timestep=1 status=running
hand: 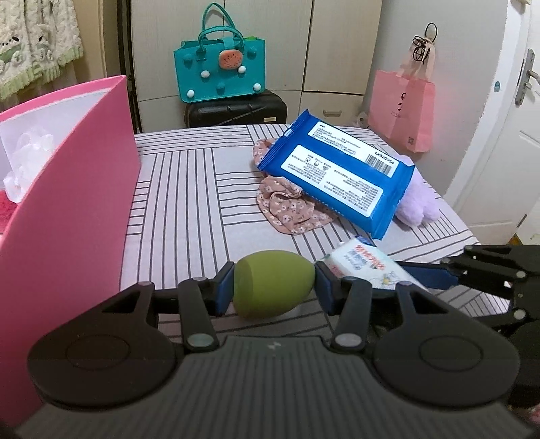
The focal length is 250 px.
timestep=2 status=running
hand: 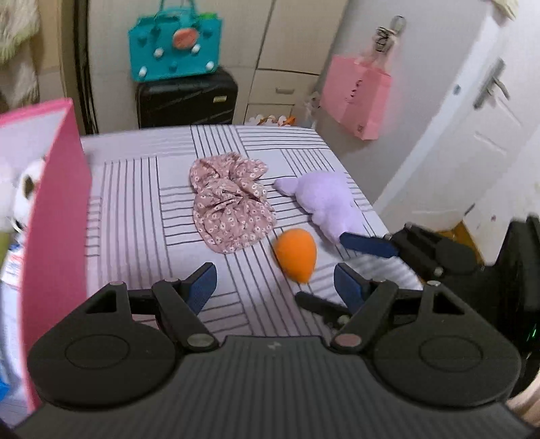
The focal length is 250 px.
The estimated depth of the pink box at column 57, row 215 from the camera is 13.6 cm.
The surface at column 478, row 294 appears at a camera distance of 13.5 cm.
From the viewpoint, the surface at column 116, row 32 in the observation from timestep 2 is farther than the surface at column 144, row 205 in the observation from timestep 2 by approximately 34.5 cm.
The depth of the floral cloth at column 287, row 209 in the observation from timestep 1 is 21.9 cm.
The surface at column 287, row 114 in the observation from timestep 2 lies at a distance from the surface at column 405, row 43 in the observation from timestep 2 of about 72.3 cm.
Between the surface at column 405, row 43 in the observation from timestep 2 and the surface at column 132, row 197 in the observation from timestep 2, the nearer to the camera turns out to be the surface at column 132, row 197 in the observation from timestep 2.
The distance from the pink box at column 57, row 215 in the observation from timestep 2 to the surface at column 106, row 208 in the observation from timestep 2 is 10.0 cm.
